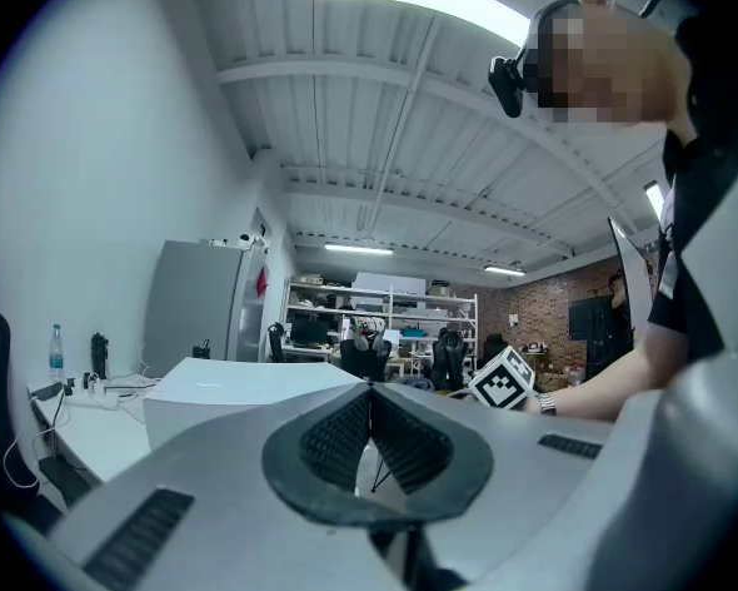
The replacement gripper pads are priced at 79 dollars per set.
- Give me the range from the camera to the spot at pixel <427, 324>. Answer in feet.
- Around 14.0 feet
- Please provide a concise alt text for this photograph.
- A wide-angle view past a gripper shows a person beside a cube bearing black-and-white markers in a cluttered workspace.
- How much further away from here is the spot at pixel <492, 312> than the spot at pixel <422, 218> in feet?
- Around 6.9 feet
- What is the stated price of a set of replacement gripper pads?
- 79 dollars
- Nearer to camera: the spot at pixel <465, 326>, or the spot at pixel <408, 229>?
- The spot at pixel <408, 229>
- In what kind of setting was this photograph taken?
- It was taken indoors, in a workshop-like room with desks and shelving.
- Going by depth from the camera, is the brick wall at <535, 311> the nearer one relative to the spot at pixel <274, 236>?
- No
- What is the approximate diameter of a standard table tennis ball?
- A standard table tennis ball is approximately 40 millimetres in diameter.
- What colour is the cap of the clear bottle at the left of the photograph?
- Blue
